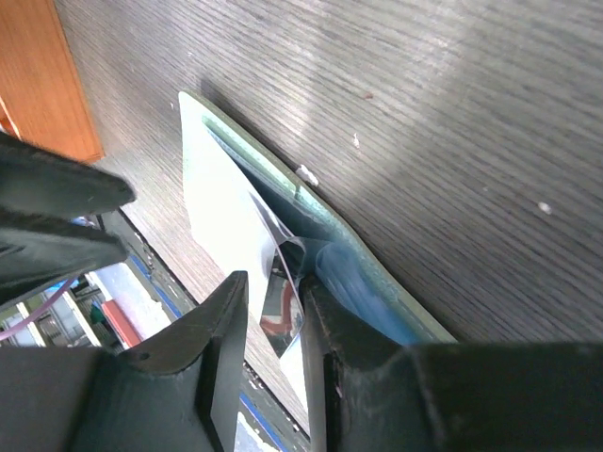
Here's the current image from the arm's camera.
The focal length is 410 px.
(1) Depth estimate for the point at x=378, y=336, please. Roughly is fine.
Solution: Around 9 centimetres.
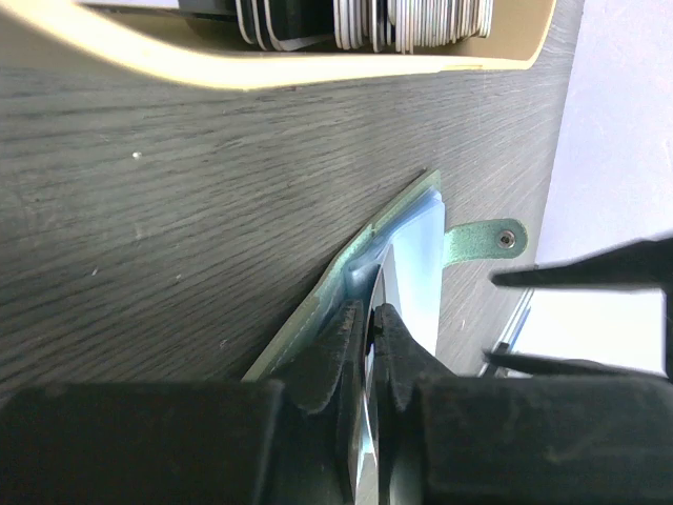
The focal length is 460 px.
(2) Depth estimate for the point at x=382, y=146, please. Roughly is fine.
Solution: Around 16 centimetres.
